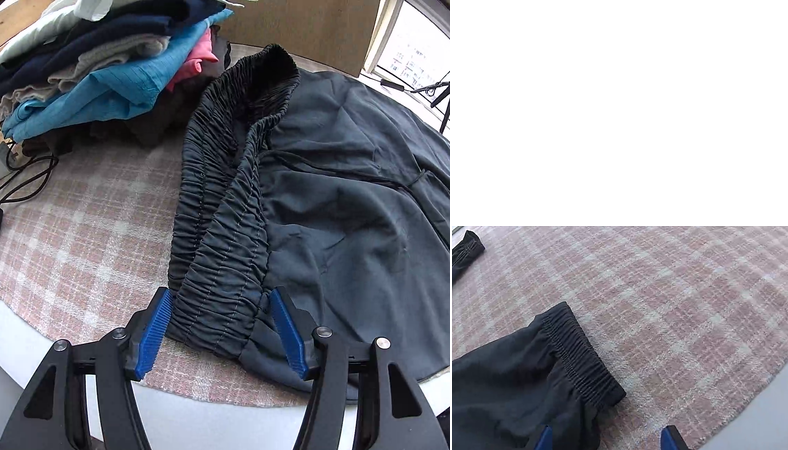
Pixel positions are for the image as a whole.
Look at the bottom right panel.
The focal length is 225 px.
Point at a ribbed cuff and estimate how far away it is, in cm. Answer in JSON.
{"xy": [583, 360], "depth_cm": 17.6}
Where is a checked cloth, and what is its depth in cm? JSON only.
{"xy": [678, 280], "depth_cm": 20.4}
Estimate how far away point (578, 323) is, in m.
0.191
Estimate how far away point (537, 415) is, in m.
0.176
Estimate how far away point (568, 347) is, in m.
0.183
